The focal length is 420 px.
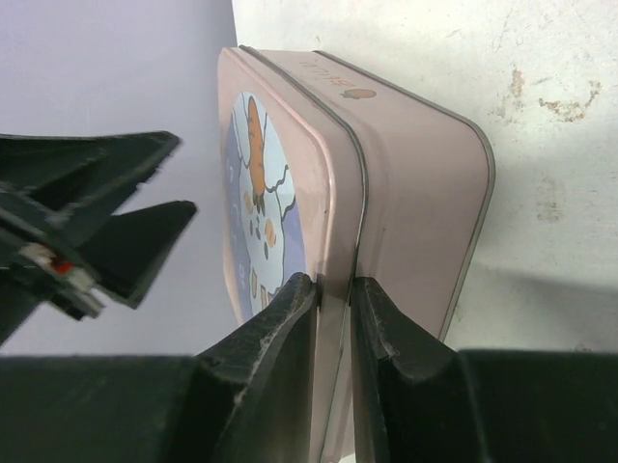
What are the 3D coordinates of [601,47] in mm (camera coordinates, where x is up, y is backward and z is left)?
(50, -107, -80)

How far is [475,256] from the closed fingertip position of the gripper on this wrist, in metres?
0.059

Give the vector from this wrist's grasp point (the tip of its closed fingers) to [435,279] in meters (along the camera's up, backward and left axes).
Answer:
(0.000, -0.005, -0.038)

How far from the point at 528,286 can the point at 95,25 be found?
478 millimetres

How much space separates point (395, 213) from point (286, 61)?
122 millimetres

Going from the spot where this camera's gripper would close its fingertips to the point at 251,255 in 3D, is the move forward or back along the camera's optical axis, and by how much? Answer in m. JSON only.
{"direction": "forward", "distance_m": 0.090}

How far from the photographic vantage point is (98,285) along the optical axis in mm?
259

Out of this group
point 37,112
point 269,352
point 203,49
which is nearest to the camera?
point 269,352

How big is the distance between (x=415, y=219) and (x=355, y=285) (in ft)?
0.093

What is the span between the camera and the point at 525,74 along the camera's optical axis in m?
0.130

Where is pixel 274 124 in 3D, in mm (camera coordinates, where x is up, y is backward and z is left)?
(42, -167, 13)

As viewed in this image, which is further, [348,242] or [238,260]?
[238,260]

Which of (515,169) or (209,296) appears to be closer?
(515,169)

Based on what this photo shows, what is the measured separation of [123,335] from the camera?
0.465 metres

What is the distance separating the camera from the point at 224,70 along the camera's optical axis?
0.816ft

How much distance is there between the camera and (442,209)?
0.443ft

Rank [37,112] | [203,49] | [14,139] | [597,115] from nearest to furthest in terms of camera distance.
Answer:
[597,115] < [14,139] < [37,112] < [203,49]

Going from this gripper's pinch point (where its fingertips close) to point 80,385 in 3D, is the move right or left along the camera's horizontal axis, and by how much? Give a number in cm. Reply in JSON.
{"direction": "left", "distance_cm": 2.6}

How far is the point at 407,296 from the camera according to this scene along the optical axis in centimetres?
15.3

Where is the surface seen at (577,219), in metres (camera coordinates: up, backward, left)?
(0.004, -0.120, -0.081)

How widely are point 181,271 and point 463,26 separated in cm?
40.9

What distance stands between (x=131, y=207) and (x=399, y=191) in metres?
0.400

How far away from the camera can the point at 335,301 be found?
138mm

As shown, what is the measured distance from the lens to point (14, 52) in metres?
0.416

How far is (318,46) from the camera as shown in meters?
0.268

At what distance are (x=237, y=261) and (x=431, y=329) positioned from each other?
14.9cm
